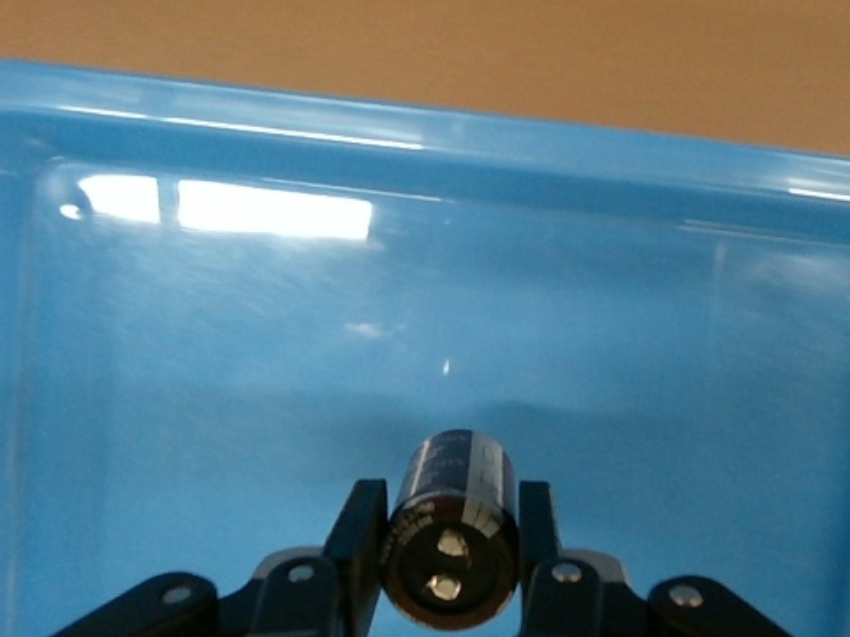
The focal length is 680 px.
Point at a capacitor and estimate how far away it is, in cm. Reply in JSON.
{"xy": [449, 551], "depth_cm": 13.1}
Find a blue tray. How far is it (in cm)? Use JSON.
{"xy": [212, 301], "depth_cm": 21.6}
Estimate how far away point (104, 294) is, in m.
0.214
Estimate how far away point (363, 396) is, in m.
0.221
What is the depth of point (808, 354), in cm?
22.3
